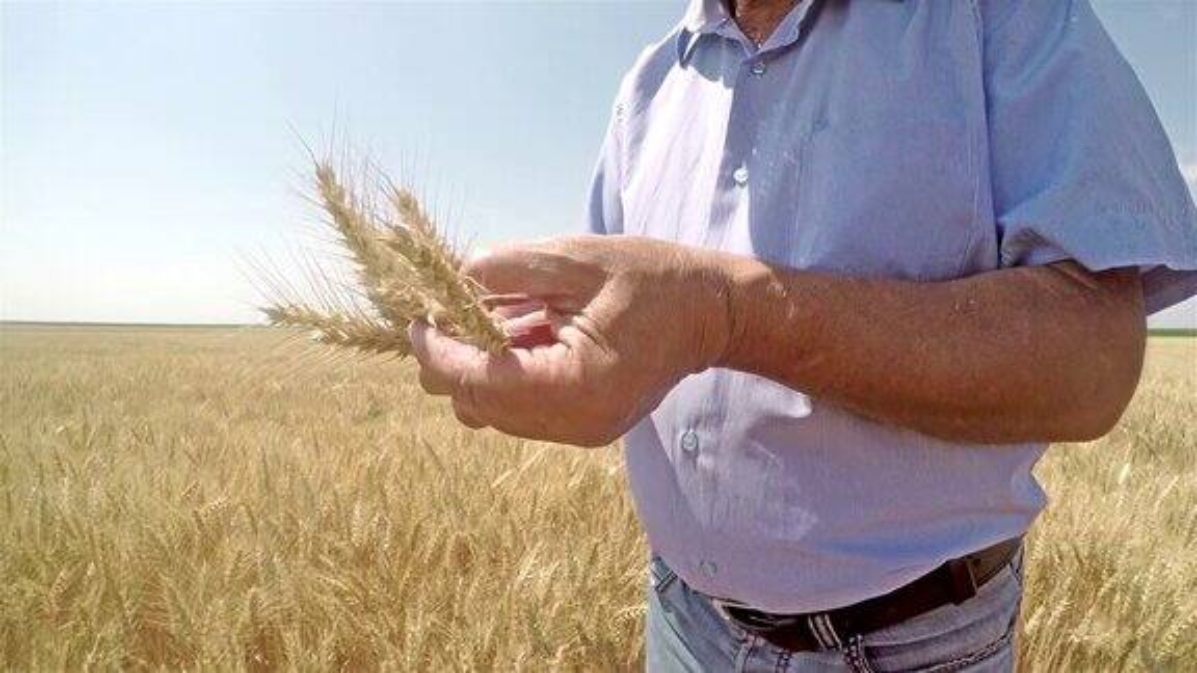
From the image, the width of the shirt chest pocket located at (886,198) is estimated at 10.7 centimeters.
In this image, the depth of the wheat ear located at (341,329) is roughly 80.4 centimeters.
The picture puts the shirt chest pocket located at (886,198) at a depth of 79.0 centimeters.
